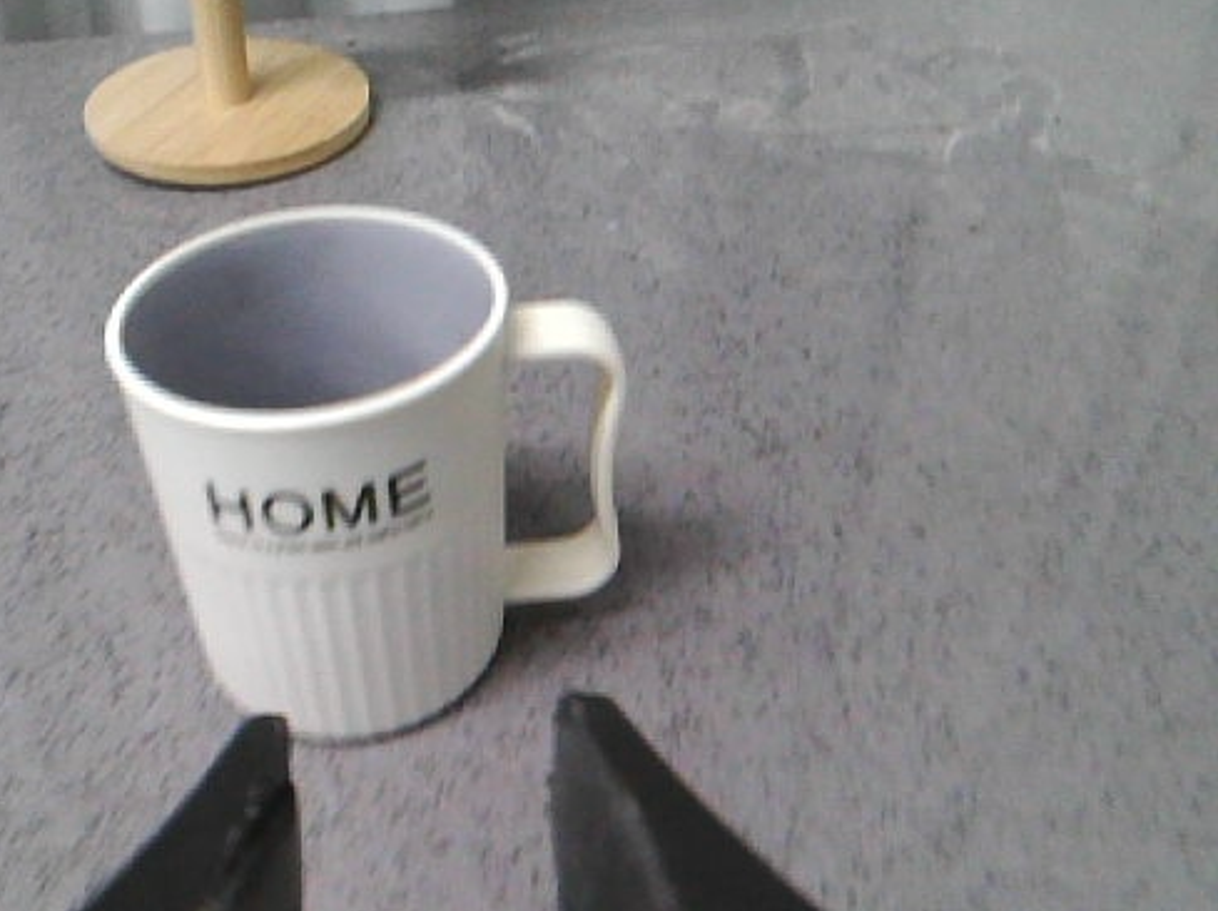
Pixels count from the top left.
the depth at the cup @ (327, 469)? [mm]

About 217 mm from the camera.

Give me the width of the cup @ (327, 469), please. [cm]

About 9.9 cm.

